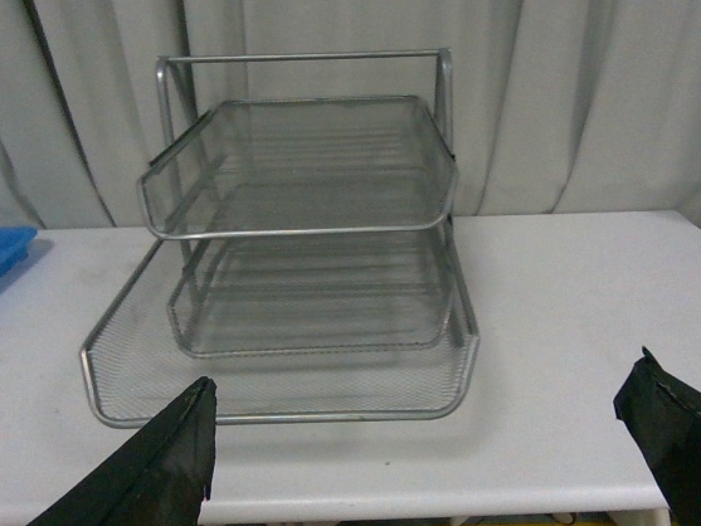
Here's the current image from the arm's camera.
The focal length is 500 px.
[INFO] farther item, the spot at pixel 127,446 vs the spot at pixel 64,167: spot at pixel 64,167
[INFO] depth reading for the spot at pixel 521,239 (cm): 70.3
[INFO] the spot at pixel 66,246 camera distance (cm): 72.9
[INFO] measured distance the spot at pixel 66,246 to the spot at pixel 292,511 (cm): 55.6
